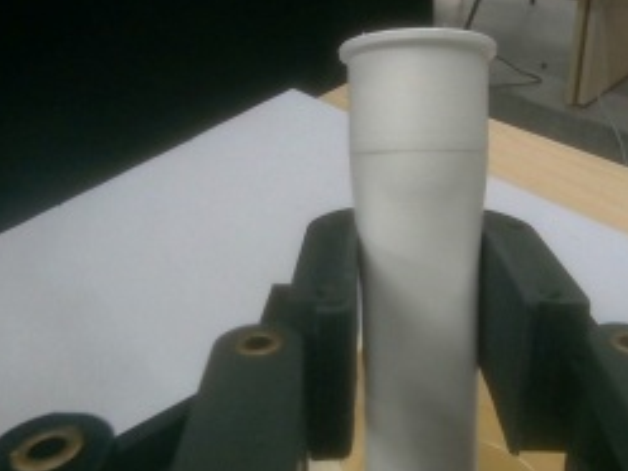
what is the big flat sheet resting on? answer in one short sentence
the sheet is lying on a light wooden surface.
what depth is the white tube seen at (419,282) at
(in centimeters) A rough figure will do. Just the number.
8
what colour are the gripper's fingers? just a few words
dark grey or black
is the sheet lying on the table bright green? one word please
white
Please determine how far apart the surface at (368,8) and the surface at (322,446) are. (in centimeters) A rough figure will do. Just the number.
121
